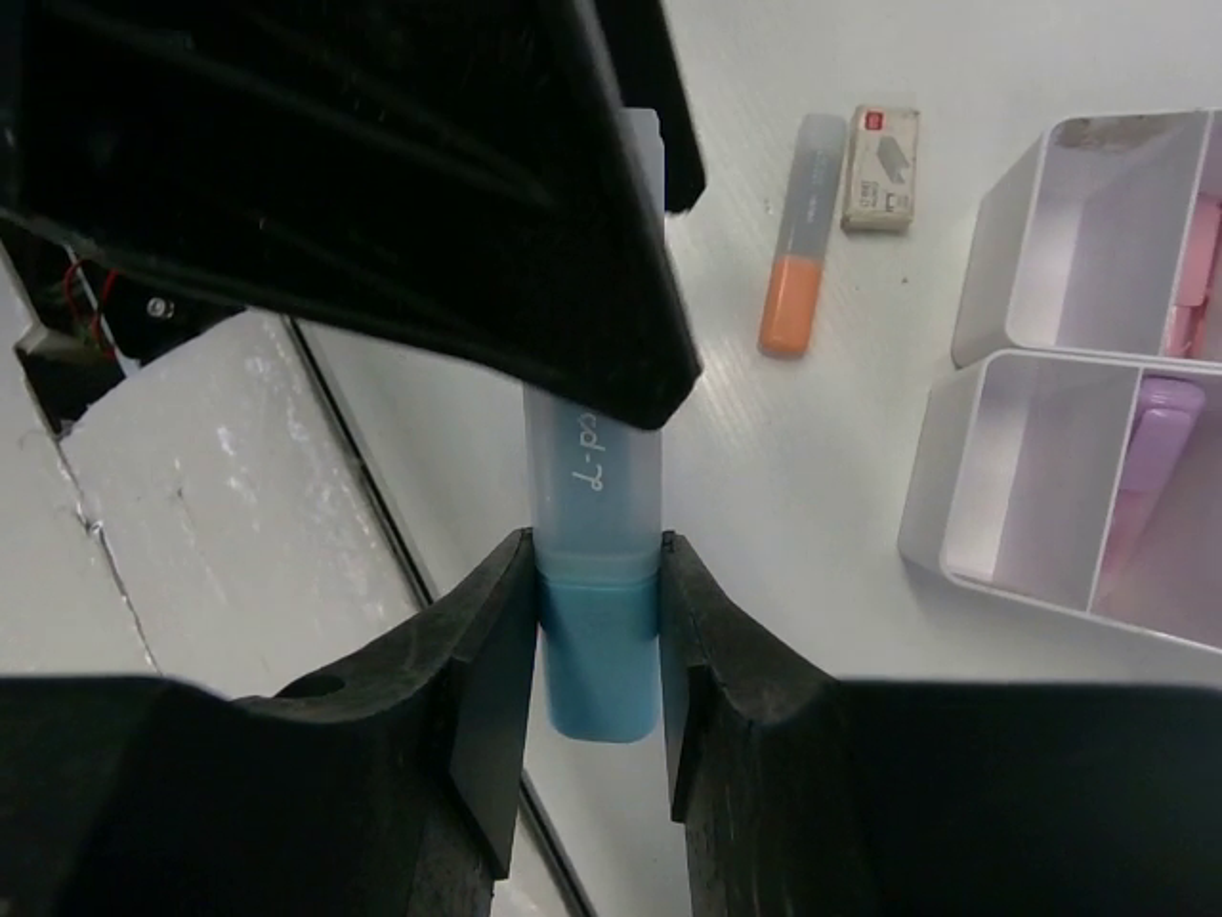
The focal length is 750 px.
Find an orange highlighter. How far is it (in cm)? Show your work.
Position in the image: (791, 300)
Edges: (780, 356), (826, 114)
Size in pixels = √((826 − 780)² + (356 − 114)²) = 246 px
Physical size ≈ 12.2 cm
Depth = focal length × physical size / size in pixels = 750 × 12.2 / 246 = 37.2 cm
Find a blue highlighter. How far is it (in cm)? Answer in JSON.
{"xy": [596, 469], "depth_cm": 12.4}
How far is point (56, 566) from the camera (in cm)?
40.7
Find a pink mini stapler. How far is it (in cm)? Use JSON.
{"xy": [1169, 402], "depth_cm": 26.4}
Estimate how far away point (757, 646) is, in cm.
8.8
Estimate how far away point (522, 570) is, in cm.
12.2
